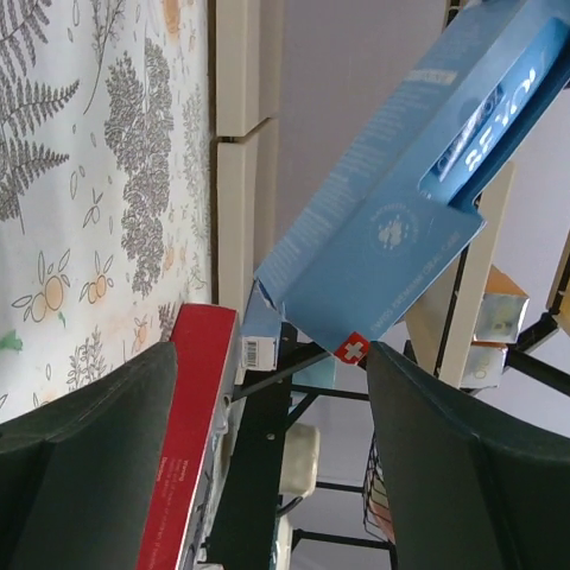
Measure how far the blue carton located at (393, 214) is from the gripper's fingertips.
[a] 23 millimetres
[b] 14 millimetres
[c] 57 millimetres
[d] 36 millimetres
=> c
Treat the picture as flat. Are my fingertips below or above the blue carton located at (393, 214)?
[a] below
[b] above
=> a
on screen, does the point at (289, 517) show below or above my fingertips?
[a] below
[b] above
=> a
